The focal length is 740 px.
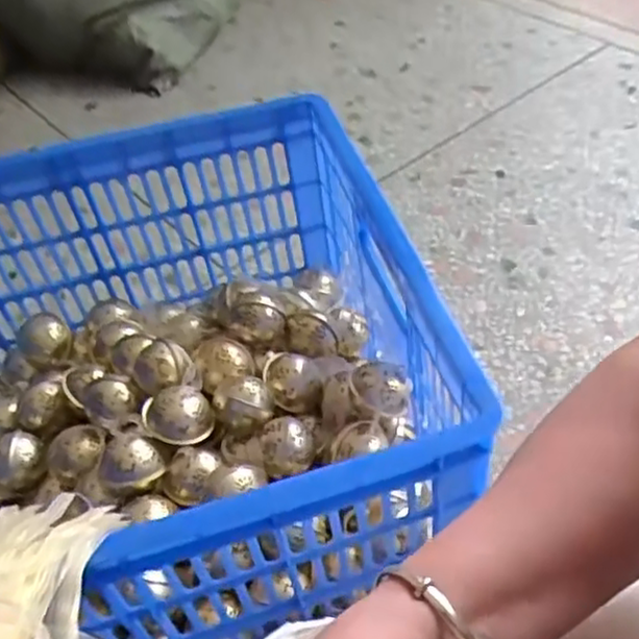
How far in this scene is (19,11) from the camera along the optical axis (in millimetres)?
1734

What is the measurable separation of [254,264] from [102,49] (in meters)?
1.02

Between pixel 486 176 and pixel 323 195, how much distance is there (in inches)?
22.75

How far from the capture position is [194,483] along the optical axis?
0.65m

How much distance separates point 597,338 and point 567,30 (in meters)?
0.88

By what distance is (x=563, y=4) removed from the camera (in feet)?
5.49

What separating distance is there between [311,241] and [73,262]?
26.4 cm

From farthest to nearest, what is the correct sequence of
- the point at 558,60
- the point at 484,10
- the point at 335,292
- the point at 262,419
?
the point at 484,10, the point at 558,60, the point at 335,292, the point at 262,419

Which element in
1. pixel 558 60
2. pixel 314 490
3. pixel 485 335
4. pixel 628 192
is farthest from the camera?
pixel 558 60

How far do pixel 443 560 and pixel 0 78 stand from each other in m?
1.71

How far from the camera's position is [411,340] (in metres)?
0.62

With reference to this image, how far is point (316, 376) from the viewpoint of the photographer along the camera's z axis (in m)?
0.73

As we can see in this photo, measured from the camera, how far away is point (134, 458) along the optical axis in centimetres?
64.0

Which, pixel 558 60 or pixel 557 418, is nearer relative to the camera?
pixel 557 418

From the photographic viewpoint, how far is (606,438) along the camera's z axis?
30.4 cm

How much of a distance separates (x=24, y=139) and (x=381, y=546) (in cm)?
133.9

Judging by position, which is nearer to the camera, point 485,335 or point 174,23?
point 485,335

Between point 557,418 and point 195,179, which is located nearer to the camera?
point 557,418

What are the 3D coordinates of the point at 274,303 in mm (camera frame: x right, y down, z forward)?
(-43, -14, 745)

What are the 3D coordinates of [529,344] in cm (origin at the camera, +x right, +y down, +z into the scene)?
(30.6, 3.7, 105.9)

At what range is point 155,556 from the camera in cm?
46.3

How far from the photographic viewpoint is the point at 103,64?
5.702 ft

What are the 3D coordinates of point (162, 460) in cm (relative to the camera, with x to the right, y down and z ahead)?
(-13.6, 12.4, 65.9)
